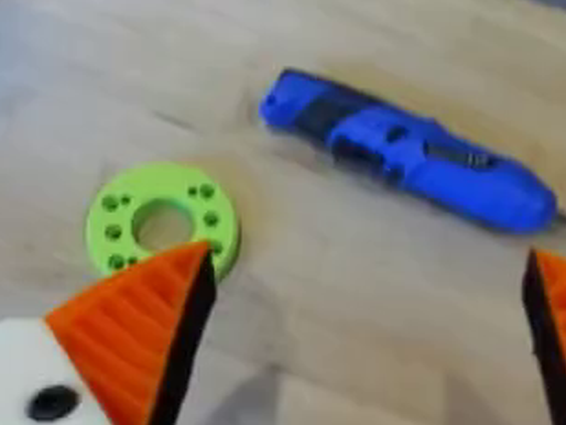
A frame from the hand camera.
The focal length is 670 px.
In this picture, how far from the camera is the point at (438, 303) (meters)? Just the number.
0.427
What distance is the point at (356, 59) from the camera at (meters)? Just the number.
0.496
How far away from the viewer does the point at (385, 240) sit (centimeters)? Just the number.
44.1
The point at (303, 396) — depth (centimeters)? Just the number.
40.0
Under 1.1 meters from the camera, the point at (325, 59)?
Yes
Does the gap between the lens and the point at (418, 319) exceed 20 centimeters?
Yes
